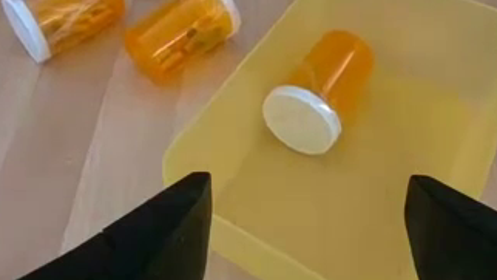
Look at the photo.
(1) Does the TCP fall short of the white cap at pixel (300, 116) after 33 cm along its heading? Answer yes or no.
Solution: no
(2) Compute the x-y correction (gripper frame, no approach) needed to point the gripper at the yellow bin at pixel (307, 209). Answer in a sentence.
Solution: Go 1.3 cm right and 8.9 cm down.
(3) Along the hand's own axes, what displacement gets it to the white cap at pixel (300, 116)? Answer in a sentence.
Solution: The gripper should go 0.8 cm right, 4.1 cm down and 16.3 cm forward.
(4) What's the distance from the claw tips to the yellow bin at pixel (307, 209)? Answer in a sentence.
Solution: It's 17.2 cm.
